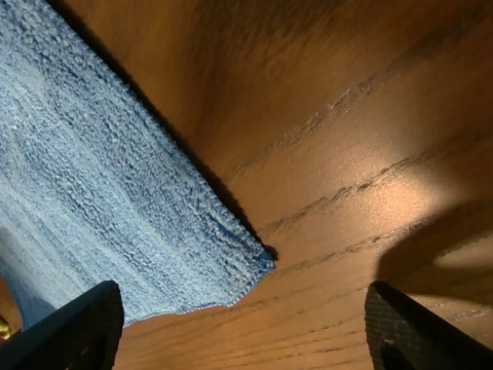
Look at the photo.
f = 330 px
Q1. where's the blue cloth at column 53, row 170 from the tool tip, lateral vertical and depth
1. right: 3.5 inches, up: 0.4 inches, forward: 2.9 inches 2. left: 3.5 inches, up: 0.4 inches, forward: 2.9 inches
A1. 2.

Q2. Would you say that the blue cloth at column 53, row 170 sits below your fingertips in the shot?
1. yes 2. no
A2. 2.

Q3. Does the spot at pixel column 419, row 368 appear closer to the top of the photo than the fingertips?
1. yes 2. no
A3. 2.

